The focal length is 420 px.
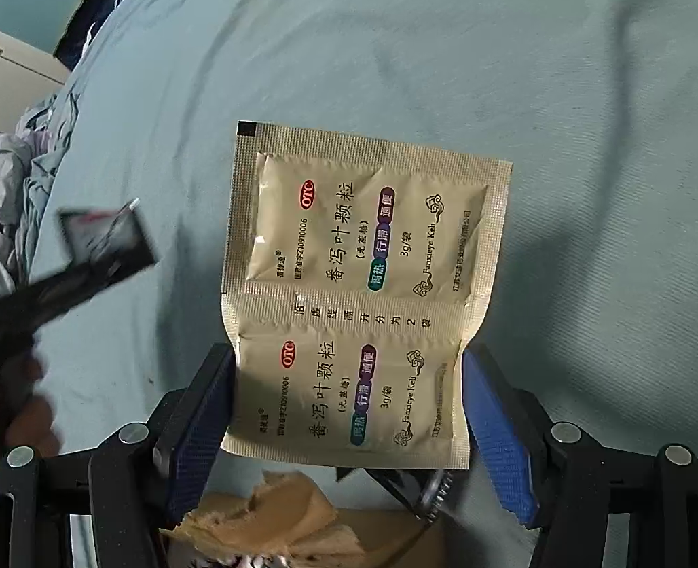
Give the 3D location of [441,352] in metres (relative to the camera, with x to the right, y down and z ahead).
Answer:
(0.023, 0.017, 0.101)

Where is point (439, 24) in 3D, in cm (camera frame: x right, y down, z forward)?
(5.3, -14.7, 20.3)

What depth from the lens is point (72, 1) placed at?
4.074 feet

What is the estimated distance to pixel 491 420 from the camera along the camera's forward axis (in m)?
0.084

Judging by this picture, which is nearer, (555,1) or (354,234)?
(354,234)

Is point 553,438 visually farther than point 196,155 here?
No

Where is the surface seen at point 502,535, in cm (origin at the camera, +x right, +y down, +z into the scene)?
(6.8, 11.4, 15.4)

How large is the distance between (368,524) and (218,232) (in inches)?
8.36

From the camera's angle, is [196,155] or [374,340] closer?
[374,340]

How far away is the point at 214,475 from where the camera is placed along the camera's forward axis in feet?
0.843

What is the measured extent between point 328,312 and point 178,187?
0.281 metres

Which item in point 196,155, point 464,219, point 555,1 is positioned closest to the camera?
point 464,219

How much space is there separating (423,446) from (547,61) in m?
0.177

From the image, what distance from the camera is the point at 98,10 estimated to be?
49.70 inches

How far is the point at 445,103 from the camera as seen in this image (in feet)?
0.644

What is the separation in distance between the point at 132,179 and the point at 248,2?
0.722 ft

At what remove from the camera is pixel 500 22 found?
0.592ft

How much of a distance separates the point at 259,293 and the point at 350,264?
0.92 inches

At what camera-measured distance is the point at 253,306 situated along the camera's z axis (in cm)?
10.2

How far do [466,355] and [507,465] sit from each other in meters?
0.031

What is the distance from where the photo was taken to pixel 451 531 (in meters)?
0.169

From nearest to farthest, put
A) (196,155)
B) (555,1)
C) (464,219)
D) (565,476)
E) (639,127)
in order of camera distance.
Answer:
(565,476), (464,219), (639,127), (555,1), (196,155)

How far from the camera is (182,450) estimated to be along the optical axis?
0.229 feet
